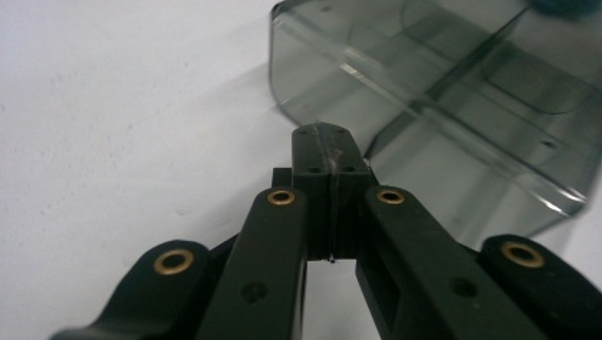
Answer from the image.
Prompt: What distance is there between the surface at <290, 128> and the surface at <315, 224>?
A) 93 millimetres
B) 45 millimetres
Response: A

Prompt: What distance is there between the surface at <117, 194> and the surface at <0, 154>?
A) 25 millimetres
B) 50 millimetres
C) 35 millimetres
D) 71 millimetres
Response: B

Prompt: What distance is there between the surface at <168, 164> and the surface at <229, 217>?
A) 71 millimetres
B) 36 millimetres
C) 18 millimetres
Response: B

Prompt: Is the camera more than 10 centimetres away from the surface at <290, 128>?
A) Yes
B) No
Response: A

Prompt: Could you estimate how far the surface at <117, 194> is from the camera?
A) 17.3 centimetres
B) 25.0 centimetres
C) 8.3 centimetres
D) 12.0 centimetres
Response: D

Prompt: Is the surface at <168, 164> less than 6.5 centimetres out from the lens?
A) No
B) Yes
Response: A

